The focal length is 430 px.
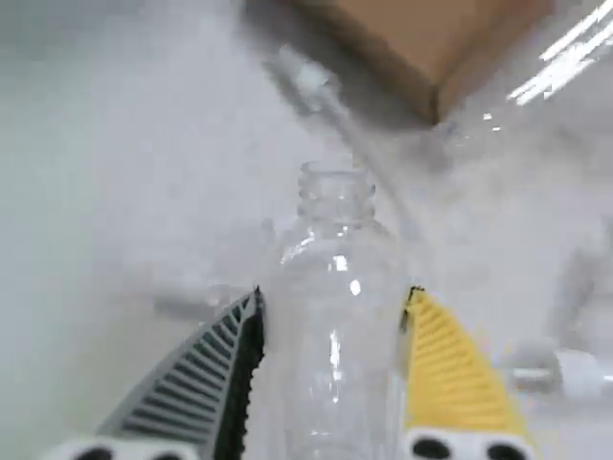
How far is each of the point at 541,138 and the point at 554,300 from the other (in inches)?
3.13

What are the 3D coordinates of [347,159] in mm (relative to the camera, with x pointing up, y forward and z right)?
(36, 236, 27)

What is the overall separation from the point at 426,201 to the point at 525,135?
5.8 cm

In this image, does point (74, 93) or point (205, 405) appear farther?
point (74, 93)

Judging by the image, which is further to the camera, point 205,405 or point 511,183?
point 511,183

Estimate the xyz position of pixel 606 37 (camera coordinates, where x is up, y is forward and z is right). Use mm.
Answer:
(93, 214, 154)

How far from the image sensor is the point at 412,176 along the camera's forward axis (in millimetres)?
228

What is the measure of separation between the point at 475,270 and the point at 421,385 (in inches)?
5.64

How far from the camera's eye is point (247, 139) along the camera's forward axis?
0.248m

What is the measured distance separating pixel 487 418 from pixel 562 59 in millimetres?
206

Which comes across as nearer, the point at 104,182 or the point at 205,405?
the point at 205,405

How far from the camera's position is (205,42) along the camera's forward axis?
0.257m

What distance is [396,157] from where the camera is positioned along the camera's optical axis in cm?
23.0

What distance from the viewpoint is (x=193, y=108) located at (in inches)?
10.07

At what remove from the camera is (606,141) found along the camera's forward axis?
0.211 m

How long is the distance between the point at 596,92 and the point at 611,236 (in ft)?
0.232

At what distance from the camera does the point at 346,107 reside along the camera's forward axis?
23.7 centimetres

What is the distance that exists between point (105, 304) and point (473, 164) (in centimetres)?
22.0

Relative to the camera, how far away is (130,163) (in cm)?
26.1

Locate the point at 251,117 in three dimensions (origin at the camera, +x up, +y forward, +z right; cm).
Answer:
(6.2, 24.8, -2.6)

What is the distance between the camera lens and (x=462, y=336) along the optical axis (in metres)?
0.103
